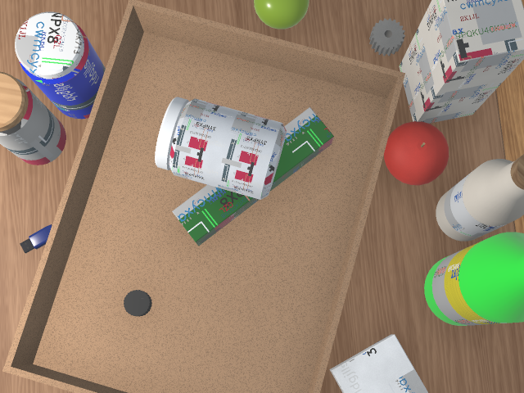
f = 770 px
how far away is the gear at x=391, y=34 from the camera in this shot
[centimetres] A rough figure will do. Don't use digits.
Eighty-seven centimetres
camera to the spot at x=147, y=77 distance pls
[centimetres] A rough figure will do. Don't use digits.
Eighty-seven centimetres
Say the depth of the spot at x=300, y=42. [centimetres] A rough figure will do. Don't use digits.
Eighty-eight centimetres
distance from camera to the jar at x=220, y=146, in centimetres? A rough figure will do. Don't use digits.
Seventy-four centimetres
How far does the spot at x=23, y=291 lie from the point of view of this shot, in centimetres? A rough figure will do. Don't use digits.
Eighty-three centimetres
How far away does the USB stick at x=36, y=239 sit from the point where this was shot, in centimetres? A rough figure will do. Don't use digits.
Eighty-three centimetres
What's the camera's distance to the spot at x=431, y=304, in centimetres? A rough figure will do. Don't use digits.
Eighty-one centimetres
